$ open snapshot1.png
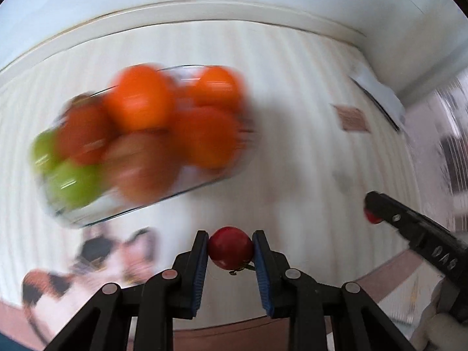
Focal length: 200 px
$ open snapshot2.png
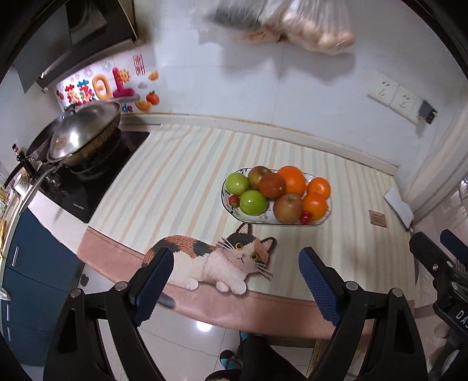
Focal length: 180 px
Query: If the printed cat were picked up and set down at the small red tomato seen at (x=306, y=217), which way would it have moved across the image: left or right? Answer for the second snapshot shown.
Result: Right.
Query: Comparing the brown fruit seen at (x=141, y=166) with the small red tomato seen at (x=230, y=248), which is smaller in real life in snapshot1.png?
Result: The small red tomato.
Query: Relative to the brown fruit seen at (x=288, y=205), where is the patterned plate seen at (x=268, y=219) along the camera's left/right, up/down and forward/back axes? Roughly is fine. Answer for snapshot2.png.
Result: Left: 0.03 m / down: 0.03 m / forward: 0.06 m.
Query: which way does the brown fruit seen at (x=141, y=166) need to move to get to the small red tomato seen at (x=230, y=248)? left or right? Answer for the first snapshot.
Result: Right.
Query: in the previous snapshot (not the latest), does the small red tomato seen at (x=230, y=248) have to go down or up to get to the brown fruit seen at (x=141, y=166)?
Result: Up.
